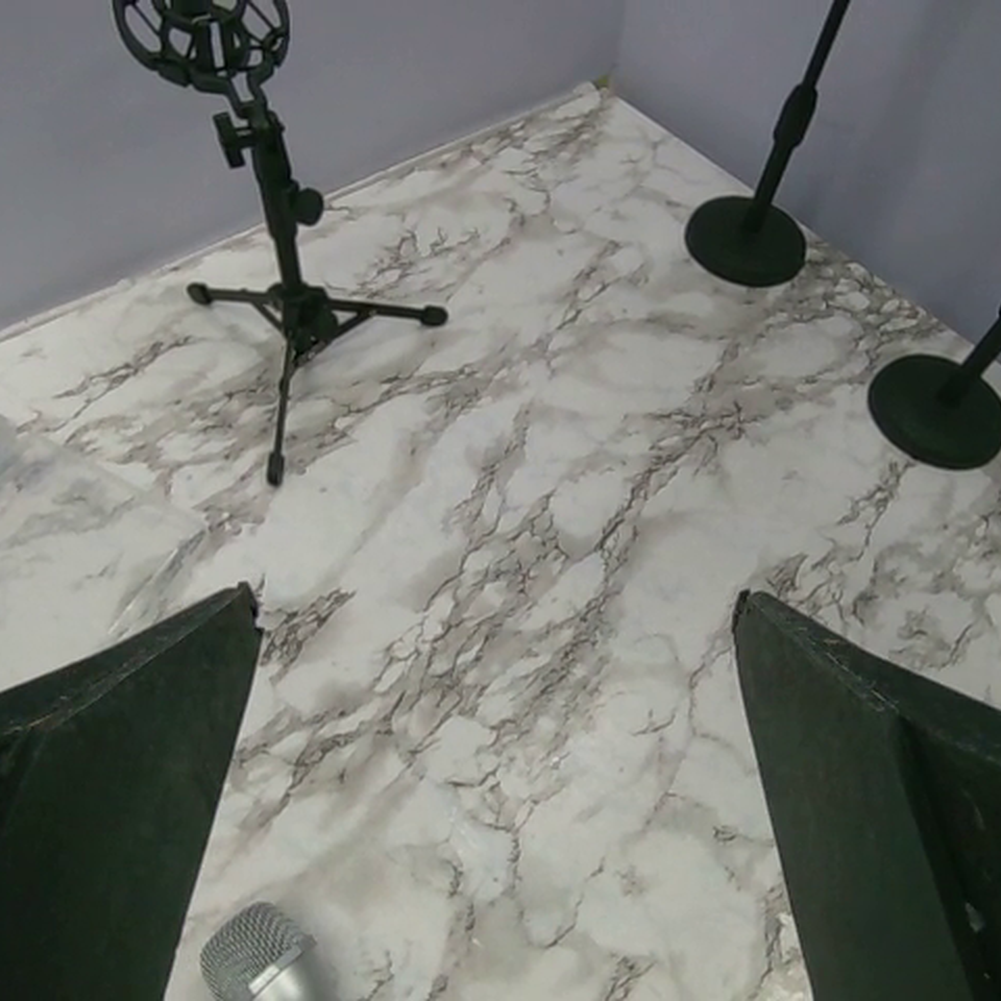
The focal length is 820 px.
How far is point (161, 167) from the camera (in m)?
0.60
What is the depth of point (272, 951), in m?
0.36
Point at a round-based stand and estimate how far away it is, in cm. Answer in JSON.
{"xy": [962, 436], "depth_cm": 62.9}
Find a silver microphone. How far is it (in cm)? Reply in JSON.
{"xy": [257, 958], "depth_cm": 36.2}
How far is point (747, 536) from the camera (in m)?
0.57
